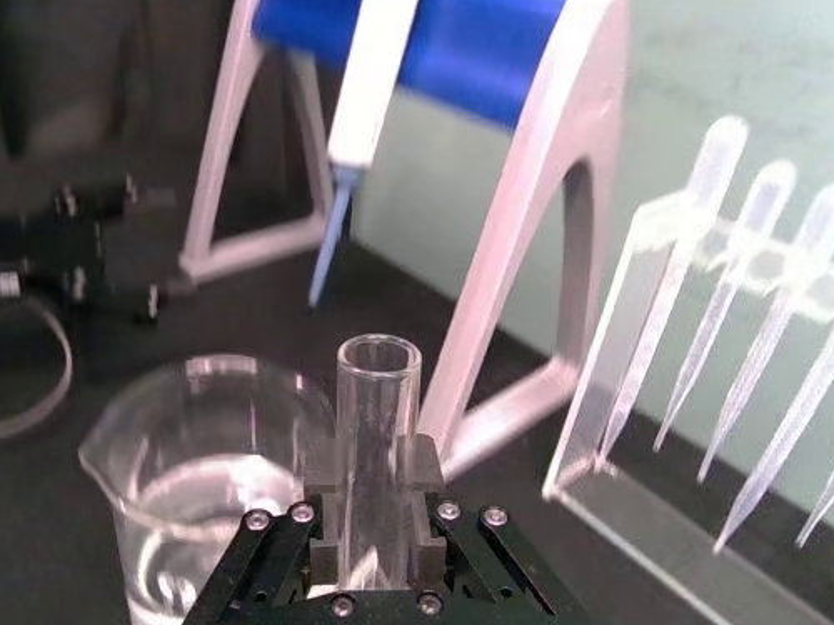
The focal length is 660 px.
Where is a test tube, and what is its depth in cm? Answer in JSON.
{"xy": [377, 364], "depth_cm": 14.8}
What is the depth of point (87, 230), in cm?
40.3
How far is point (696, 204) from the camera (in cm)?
29.4
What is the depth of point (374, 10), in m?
0.359
